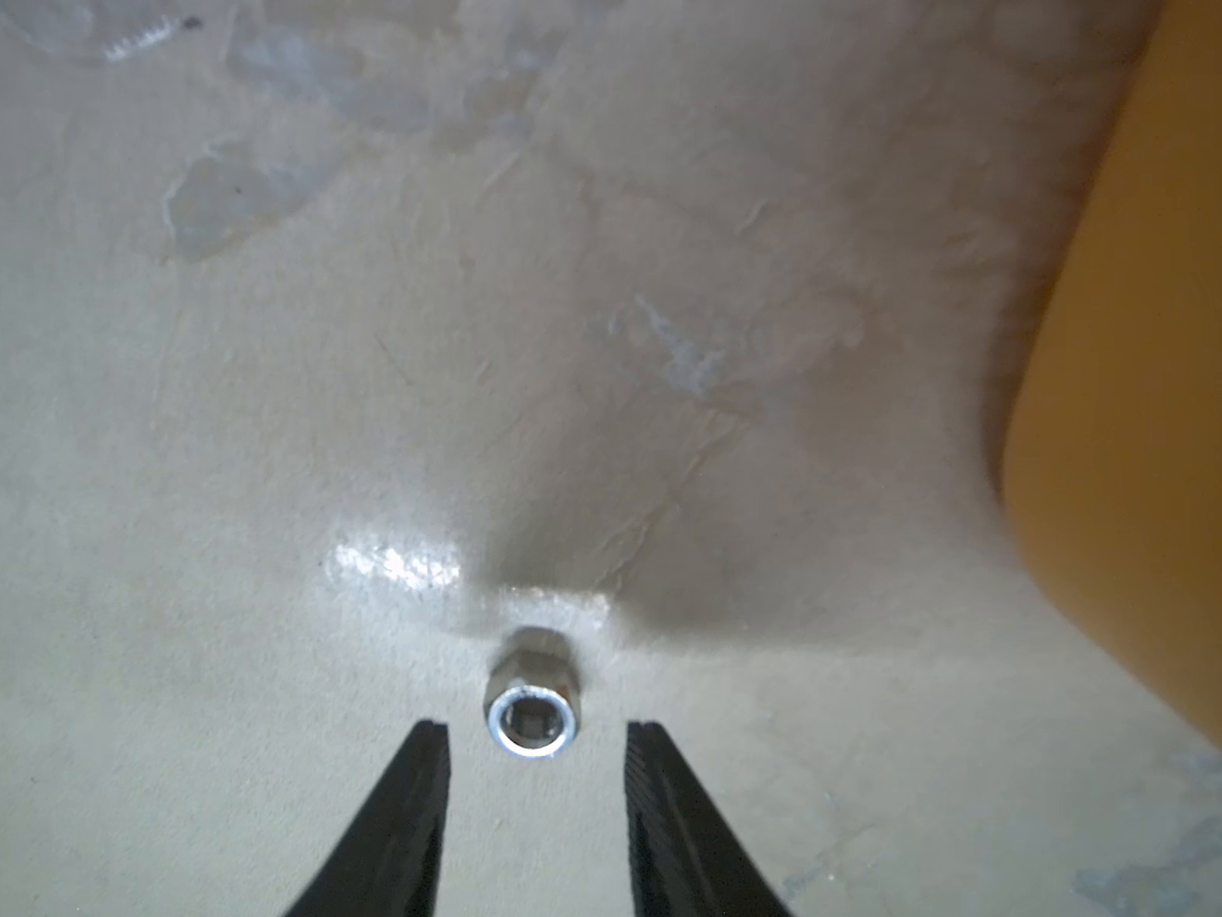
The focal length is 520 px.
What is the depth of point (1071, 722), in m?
0.12
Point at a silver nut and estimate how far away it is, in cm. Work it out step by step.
Location: (533, 682)
Endpoints: (485, 703), (576, 703)
Size in the image = 576 − 485 = 91 px
Physical size ≈ 1.9 cm
Distance = focal length × physical size / size in the image = 520 × 1.9 / 91 = 10.9 cm
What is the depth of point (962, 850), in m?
0.13
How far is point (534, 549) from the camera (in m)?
0.11
